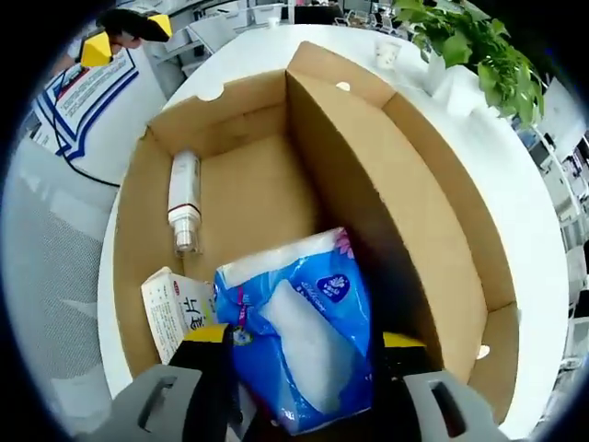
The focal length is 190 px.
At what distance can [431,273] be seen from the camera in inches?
3.11

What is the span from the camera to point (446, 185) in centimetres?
17.0

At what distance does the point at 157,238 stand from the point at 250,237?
0.086 metres

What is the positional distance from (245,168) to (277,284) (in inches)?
5.92

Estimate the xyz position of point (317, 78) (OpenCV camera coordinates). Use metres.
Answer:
(0.016, -0.167, 0.155)

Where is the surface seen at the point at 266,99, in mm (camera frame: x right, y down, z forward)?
(-37, -140, 161)

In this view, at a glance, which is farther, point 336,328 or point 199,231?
point 199,231

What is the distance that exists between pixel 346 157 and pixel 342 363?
111 mm

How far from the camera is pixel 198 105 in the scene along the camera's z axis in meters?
0.138

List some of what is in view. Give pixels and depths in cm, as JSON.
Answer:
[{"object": "white bottle", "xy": [184, 212], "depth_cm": 15.2}, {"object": "small carton", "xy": [170, 308], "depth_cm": 9.0}, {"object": "blue-and-white soft tissue pack", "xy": [294, 336], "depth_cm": 8.7}]

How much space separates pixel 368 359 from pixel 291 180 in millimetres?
170

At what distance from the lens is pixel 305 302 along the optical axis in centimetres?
9.2

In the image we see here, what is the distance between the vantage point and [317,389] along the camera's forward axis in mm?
76

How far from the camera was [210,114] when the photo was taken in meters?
0.153

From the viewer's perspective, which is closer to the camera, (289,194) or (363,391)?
(363,391)

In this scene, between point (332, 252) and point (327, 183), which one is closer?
point (332, 252)

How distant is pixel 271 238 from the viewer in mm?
172

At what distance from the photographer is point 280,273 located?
0.327ft
